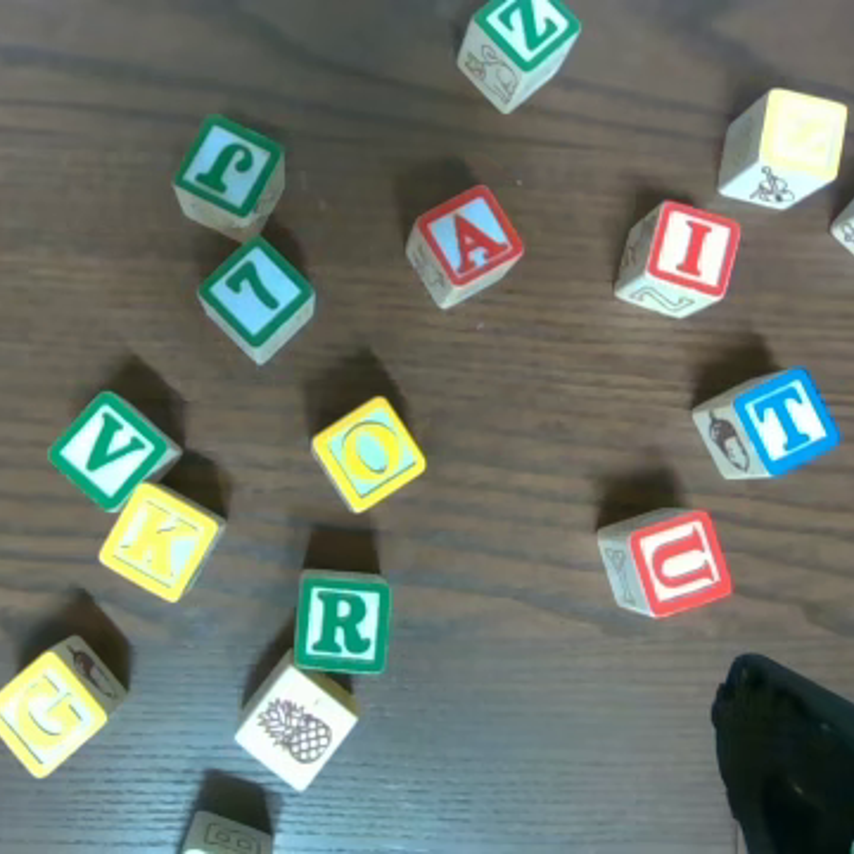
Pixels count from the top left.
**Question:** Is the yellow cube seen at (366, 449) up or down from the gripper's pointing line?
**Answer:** down

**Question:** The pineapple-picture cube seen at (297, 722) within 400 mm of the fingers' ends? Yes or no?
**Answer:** yes

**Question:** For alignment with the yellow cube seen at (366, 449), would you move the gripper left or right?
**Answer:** right

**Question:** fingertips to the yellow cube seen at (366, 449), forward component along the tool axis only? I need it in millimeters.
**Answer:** 159 mm

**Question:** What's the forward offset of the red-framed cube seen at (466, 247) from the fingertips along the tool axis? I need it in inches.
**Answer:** 7.8 in

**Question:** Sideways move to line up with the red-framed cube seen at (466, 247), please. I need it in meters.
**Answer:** right by 0.045 m

